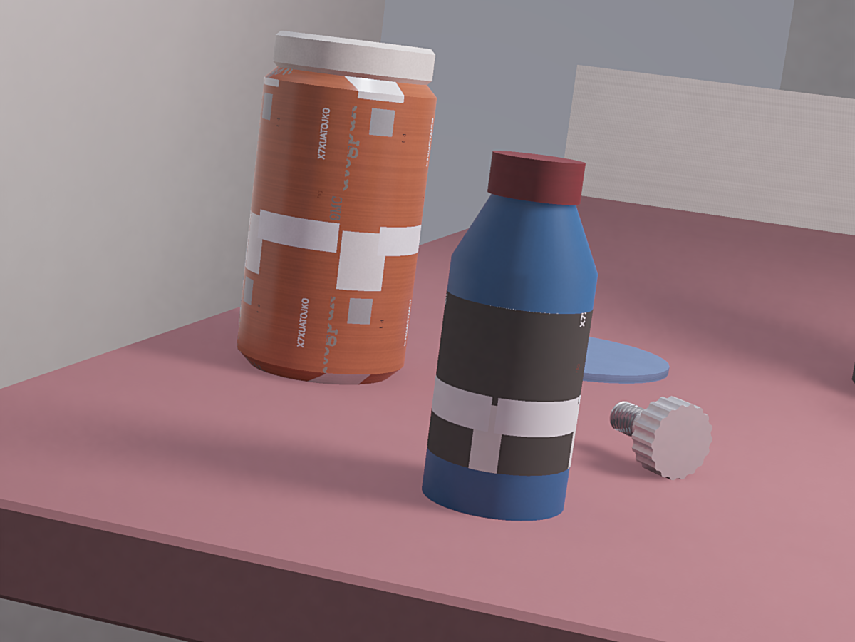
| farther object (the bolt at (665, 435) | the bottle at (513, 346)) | The bolt |
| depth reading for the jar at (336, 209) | 24 inches |
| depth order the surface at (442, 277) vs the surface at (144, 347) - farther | The surface at (442, 277) |
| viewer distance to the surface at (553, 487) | 19 inches |
